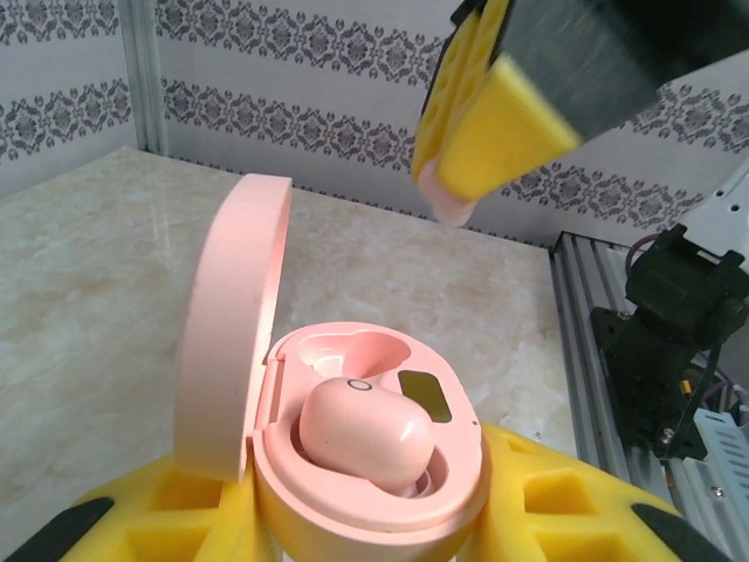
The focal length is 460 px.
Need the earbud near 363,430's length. Estimated 2 cm.
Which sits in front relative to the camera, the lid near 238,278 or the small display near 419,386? The closer one is the lid.
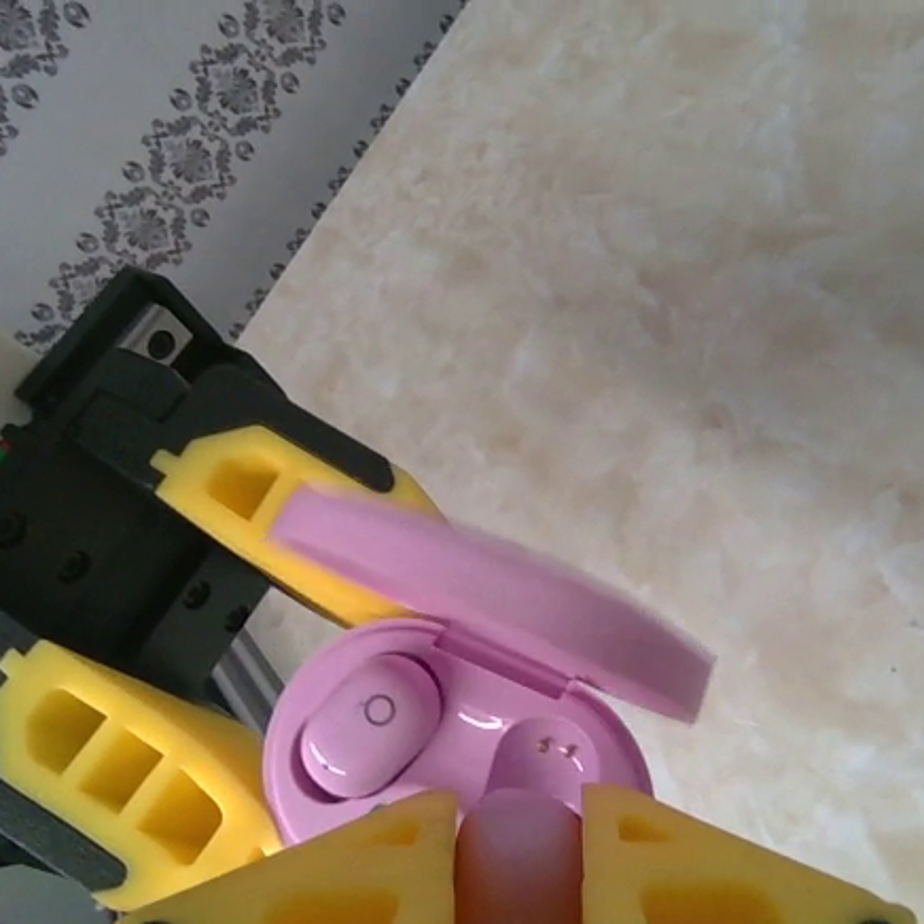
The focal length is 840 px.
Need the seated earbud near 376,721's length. Estimated 2 cm.
